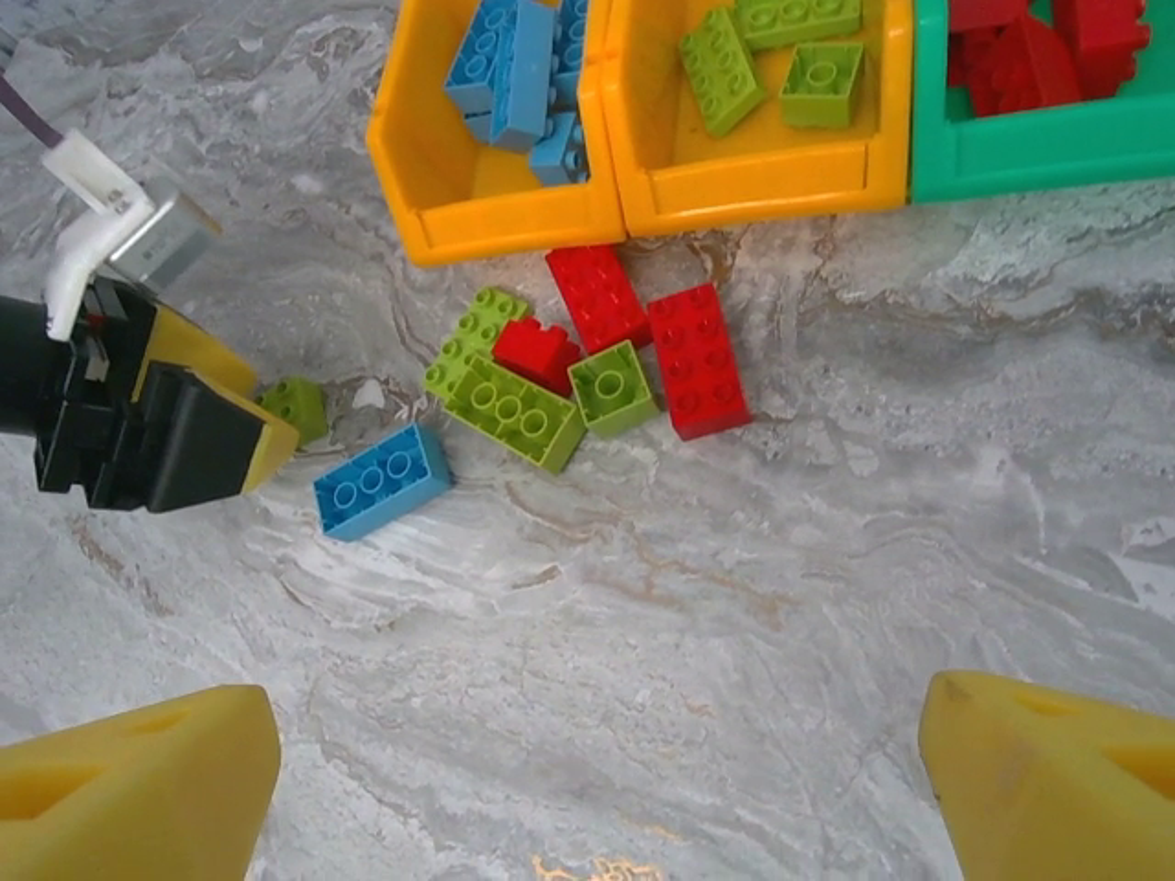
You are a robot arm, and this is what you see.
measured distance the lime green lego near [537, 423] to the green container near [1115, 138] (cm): 25
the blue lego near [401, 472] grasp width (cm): 4
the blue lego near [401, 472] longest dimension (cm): 7
